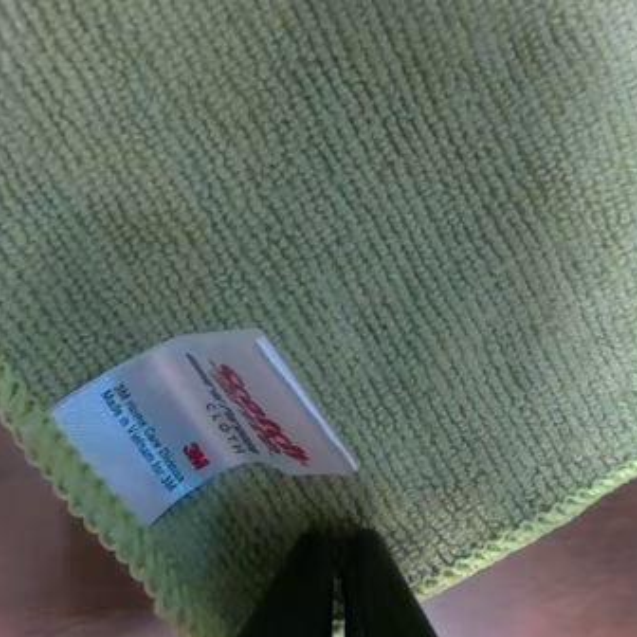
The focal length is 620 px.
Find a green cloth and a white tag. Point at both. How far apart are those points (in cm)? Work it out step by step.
Green cloth: pixel (552, 215), depth ≈ 8.7 cm
White tag: pixel (200, 410), depth ≈ 8.6 cm
Offset across the image ≈ 5.7 cm
Depth offset = 8.7 - 8.6 = 0.1 cm
Distance = √(offset across the image² + depth offset²) = √(5.7² + 0.1²) = 5.7 cm
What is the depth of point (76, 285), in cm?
8.0
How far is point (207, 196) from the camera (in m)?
0.080
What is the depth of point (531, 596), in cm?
10.1
